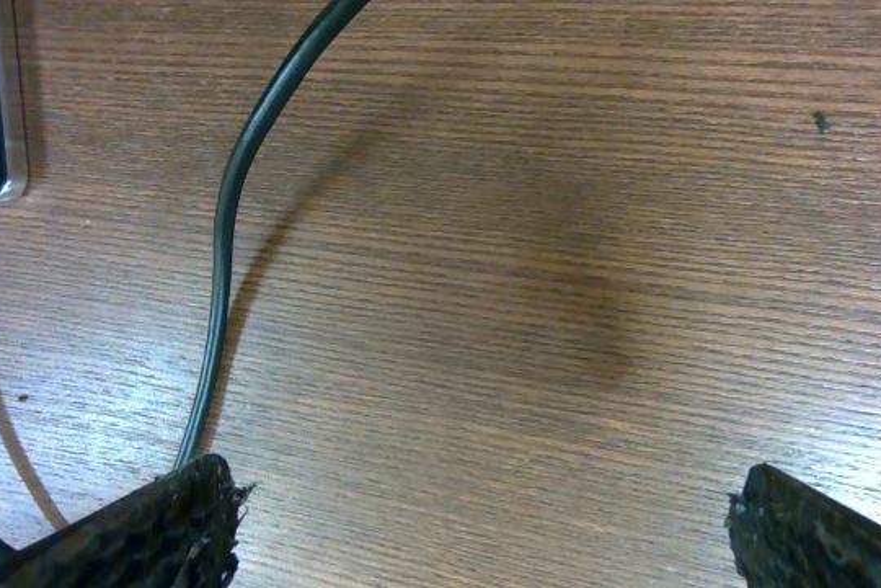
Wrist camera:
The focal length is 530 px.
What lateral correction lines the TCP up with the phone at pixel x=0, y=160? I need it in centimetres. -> Left 15 cm.
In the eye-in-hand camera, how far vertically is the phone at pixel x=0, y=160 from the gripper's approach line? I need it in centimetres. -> Up 4 cm.
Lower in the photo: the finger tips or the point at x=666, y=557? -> The point at x=666, y=557.
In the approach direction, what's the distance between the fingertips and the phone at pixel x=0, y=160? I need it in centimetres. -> 9 cm.
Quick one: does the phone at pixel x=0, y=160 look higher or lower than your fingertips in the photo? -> Higher.
